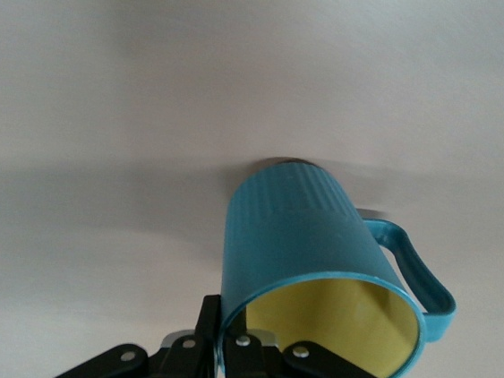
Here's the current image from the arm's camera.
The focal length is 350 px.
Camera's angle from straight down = 29 deg
